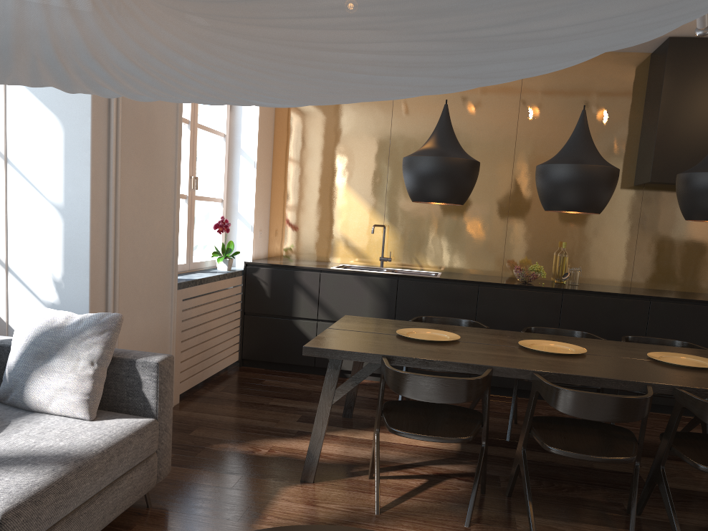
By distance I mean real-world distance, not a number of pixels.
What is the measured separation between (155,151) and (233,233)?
182 cm

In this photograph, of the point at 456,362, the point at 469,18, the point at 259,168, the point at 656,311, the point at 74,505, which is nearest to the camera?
the point at 469,18

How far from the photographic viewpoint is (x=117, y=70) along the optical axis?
756mm

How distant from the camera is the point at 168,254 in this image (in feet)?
12.9

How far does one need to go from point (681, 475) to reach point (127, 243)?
3.33 meters

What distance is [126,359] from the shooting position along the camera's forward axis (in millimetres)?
2680

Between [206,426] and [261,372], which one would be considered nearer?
[206,426]

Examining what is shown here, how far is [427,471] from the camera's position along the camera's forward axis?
3302mm

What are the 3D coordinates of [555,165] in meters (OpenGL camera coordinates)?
(0.99, 0.49, -3.17)

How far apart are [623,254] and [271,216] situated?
3098mm

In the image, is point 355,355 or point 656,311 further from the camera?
point 656,311

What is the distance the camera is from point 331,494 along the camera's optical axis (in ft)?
9.65

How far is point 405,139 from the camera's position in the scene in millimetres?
5623

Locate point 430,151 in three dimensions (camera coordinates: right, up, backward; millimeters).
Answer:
(391, 580, -3289)

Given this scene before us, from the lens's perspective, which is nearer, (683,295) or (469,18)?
(469,18)

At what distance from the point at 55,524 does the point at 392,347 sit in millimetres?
1682

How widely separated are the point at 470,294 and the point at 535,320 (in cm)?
53

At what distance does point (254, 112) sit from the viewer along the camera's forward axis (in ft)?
17.6

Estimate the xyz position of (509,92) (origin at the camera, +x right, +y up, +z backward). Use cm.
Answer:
(131, 145, -545)

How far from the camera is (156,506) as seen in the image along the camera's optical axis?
8.84 feet

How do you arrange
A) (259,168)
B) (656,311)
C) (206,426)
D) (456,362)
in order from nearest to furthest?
(456,362)
(206,426)
(656,311)
(259,168)

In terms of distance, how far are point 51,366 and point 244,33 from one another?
92.8 inches

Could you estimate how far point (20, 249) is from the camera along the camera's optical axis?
3.16m
